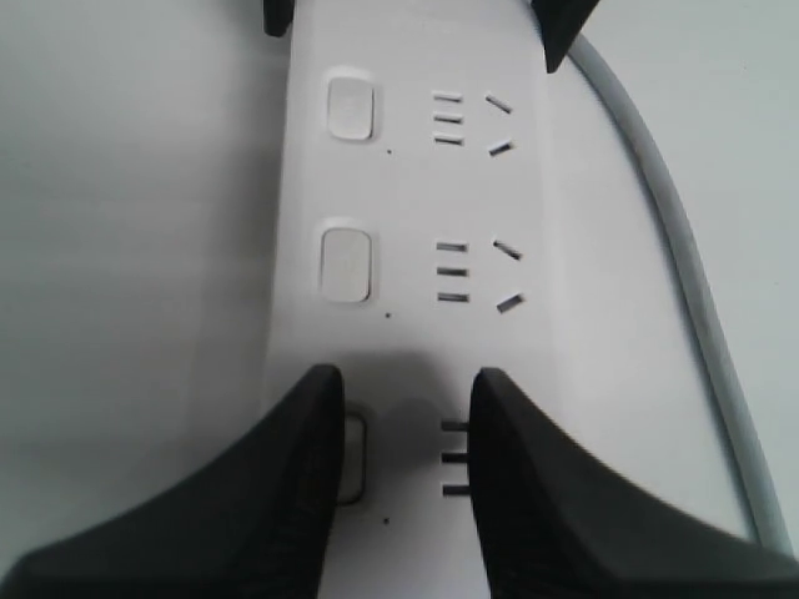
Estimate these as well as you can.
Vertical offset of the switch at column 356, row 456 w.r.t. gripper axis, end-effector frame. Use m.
Down: 0.007 metres
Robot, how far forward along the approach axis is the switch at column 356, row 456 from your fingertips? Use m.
0.006 metres
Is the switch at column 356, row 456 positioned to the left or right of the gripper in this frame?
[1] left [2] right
[1] left
